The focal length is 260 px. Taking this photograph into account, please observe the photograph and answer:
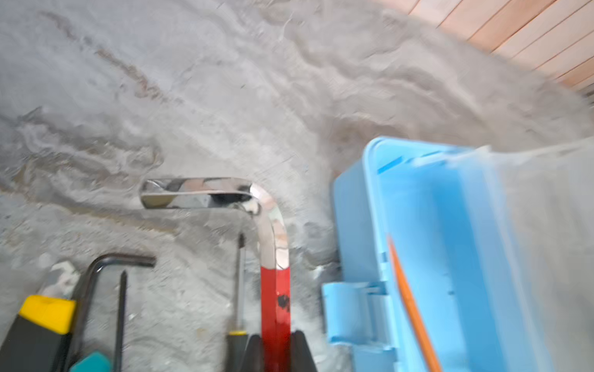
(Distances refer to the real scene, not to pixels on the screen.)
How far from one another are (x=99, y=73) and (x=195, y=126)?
0.300 ft

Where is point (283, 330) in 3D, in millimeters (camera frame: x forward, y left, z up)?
(84, 5, -45)

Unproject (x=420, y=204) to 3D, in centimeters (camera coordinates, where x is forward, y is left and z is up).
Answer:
(32.5, -14.6, -2.1)

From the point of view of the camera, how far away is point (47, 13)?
221mm

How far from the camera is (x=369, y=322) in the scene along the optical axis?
0.20 meters

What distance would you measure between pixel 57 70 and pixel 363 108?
312 mm

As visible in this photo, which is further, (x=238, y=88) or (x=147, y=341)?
(x=238, y=88)

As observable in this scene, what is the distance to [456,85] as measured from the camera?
1.415 feet

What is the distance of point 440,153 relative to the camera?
0.848 ft

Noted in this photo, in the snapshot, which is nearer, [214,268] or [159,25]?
[214,268]

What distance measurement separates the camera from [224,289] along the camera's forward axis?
8.33 inches

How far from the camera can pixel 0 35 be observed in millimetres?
200

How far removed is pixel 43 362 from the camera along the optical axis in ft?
0.48

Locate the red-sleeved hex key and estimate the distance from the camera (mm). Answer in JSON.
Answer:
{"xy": [274, 289], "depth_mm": 86}

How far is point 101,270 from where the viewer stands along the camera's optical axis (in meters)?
0.18

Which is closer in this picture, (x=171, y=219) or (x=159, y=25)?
(x=171, y=219)

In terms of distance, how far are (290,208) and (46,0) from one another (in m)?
0.28

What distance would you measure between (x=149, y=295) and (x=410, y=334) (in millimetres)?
248
